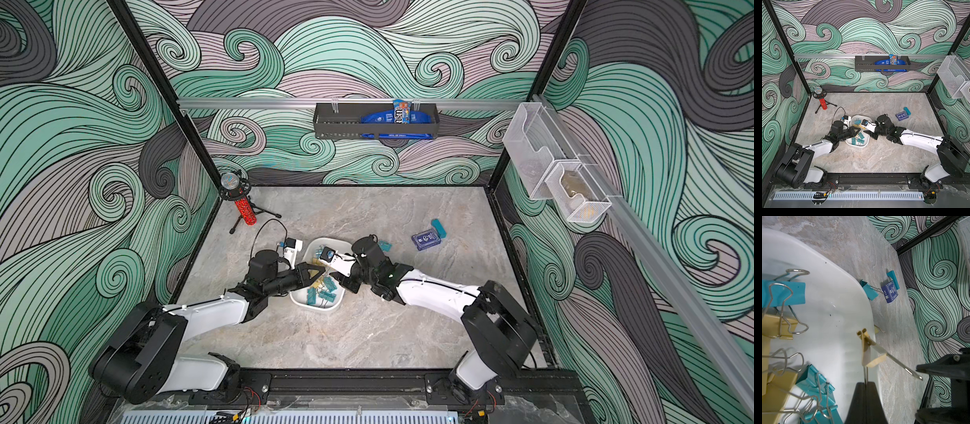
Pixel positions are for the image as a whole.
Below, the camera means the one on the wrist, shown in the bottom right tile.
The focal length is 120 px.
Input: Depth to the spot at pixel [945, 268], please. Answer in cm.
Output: 62.7 centimetres
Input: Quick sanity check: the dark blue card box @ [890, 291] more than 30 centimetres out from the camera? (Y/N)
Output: Y
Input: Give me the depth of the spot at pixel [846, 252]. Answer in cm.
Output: 28.9 centimetres
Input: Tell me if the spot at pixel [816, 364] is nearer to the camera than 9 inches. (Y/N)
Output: Y
